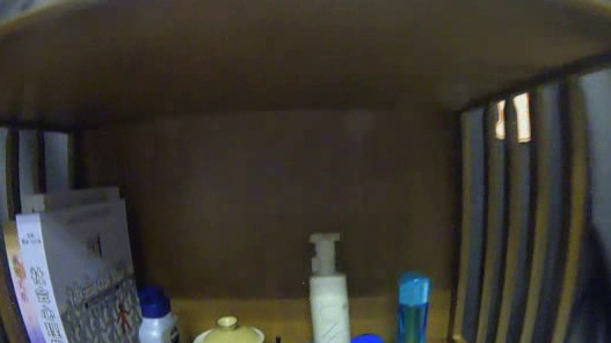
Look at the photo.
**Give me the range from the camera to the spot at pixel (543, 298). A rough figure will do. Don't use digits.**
ten inches

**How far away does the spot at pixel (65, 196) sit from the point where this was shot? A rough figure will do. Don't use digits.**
fourteen inches

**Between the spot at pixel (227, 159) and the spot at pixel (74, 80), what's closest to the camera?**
the spot at pixel (74, 80)

